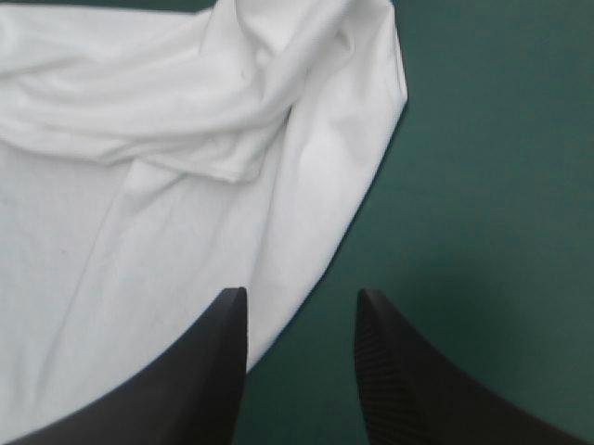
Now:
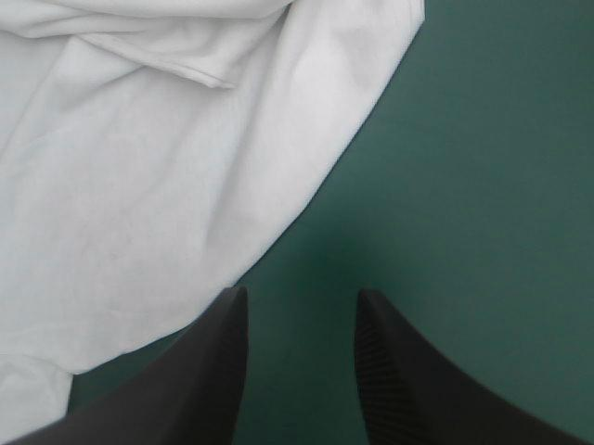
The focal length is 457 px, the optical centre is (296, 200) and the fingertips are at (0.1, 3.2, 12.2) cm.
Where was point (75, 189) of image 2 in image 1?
[145, 274]
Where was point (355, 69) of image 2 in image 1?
[351, 150]
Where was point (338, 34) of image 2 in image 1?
[333, 124]
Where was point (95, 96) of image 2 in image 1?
[154, 201]
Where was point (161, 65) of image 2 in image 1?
[196, 171]
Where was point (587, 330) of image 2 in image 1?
out of view
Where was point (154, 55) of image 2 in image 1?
[191, 164]
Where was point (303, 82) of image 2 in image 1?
[309, 167]
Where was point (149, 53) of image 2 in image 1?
[188, 163]
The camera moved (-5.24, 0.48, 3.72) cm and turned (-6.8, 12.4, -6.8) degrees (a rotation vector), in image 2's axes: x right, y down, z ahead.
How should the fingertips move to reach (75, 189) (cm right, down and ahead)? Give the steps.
Same point in image 1: (145, 274)
Lens distortion: small
With the camera's turn undone = (145, 274) rotated by (6.8, -12.4, 6.8) degrees = (22, 198)
Disparity in x = 22 - 75 = -53 px
Pixels from centre = 22 - 296 = -274 px
Depth = (focal length × move right - pixels from centre × move ahead) / disparity = (457 × (-5.24) - (-274) × 3.72) / (-53) = (-2394.68 - (-1019.28)) / (-53) = -1375.4 / (-53) = 26.0 cm
Right of the camera ≈ -12.4 cm
Down from the camera ≈ -0.6 cm
Offset = (right, down, depth) - fingertips = (-12.4, -0.6, 26.0) - (0.1, 3.2, 12.2) = (-12.5, -3.8, 13.8) cm
Between the fingers? no
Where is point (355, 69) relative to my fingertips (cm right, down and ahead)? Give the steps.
Same point in image 1: (351, 150)
Lens distortion: small
With the camera's turn undone = (351, 150) rotated by (6.8, -12.4, 6.8) degrees = (261, 95)
Disparity in x = 261 - 355 = -94 px
Pixels from centre = 261 - 296 = -35 px
Depth = (focal length × move right - pixels from centre × move ahead) / disparity = (457 × (-5.24) - (-35) × 3.72) / (-94) = (-2394.68 - (-130.2)) / (-94) = -2264.48 / (-94) = 24.1 cm
Right of the camera = (x - centre x) × depth / focal length = (355 - 296) × 24.1 / 457 = 3.1 cm
Down from the camera = (y - centre y) × depth / focal length = (69 - 200) × 24.1 / 457 = -6.9 cm
Offset = (right, down, depth) - fingertips = (3.1, -6.9, 24.1) - (0.1, 3.2, 12.2) = (3.0, -10.1, 11.9) cm
Between the fingers? no
